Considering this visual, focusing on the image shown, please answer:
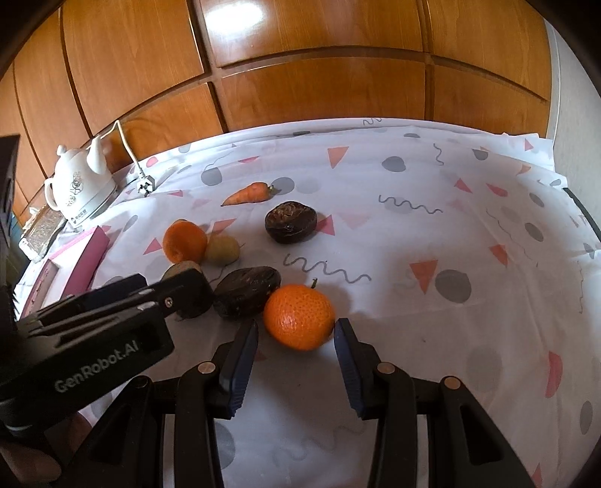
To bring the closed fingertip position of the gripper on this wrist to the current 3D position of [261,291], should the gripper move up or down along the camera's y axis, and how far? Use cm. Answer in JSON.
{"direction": "up", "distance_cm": 2.0}

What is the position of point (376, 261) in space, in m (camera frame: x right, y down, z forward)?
(0.061, -0.001, 0.166)

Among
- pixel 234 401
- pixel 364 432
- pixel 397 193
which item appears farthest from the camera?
pixel 397 193

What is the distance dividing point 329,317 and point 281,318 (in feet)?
0.081

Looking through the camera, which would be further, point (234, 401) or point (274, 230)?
point (274, 230)

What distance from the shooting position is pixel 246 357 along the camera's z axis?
0.090 m

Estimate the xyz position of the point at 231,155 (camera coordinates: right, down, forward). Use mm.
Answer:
(-103, -173, 336)

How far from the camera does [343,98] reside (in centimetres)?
32.0

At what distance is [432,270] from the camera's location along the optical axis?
0.494ft

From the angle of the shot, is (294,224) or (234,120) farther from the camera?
(234,120)

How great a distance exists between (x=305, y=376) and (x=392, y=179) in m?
0.220

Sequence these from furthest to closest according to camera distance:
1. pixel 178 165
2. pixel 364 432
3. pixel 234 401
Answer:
pixel 178 165 → pixel 364 432 → pixel 234 401

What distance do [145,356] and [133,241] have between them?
0.225 m

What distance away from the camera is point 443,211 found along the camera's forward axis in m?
0.191

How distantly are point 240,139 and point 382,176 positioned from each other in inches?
10.34

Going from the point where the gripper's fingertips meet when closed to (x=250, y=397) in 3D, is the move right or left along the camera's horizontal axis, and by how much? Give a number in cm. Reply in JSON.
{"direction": "left", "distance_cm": 2.6}

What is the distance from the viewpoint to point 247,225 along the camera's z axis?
21.8cm

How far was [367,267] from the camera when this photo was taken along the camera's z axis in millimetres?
164

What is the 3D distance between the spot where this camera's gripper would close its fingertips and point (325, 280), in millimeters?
45

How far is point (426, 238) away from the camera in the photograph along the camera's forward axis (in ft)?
0.566

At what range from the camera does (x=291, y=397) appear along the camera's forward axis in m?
0.110

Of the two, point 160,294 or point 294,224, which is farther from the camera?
point 294,224

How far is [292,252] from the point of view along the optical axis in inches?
7.30

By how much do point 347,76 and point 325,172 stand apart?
0.698ft

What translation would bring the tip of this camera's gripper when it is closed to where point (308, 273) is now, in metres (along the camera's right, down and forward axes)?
(0.009, -0.028, 0.039)

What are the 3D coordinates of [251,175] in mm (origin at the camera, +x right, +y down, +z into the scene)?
(-54, -107, 269)

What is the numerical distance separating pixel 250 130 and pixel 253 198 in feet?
0.662
